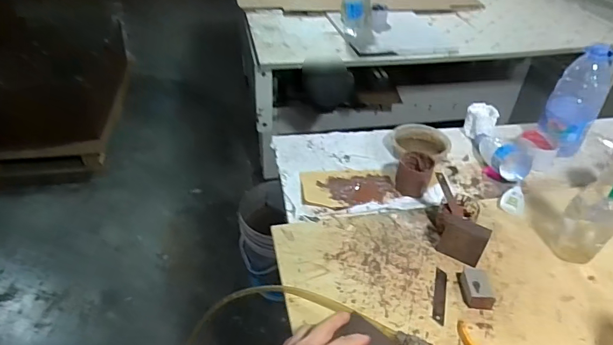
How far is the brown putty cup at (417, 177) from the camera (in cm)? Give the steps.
Endpoints: (414, 151), (415, 198)
Real size ~ 9.0 cm
Size in pixels = sqrt((415 - 414)**2 + (198 - 151)**2) = 47 px
Focal length ~ 430 px
Distance from the camera = focal length * real size / size in pixels = 430 * 9.0 / 47 = 82.3 cm
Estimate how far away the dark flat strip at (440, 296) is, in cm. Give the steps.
Endpoints: (441, 269), (437, 323)
Real size ~ 8.1 cm
Size in pixels = sqrt((441 - 437)**2 + (323 - 269)**2) = 54 px
Distance from the camera = focal length * real size / size in pixels = 430 * 8.1 / 54 = 64.5 cm
